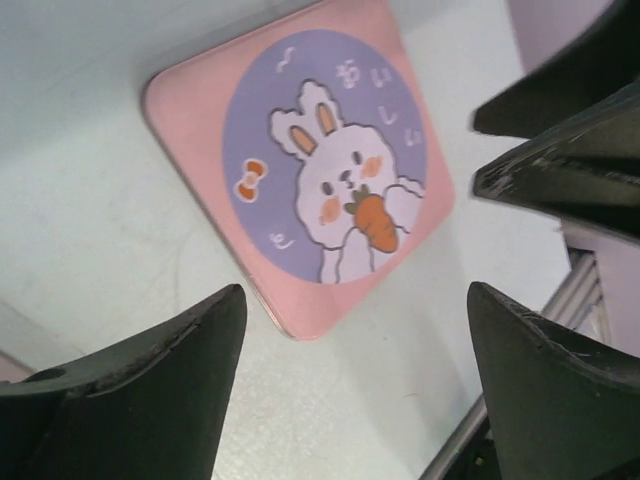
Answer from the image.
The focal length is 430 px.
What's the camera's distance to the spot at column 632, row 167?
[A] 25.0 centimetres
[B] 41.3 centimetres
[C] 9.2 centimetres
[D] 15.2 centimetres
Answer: D
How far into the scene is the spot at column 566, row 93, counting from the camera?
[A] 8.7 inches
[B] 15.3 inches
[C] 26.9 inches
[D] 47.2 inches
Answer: A
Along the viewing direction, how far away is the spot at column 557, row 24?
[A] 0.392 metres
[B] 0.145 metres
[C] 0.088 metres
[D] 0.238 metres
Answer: A
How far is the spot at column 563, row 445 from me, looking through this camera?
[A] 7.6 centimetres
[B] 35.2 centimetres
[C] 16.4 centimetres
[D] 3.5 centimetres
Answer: A
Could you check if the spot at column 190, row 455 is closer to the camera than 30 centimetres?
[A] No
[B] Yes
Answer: B
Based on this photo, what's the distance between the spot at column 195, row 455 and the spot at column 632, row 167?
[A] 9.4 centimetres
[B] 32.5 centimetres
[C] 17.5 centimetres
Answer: C
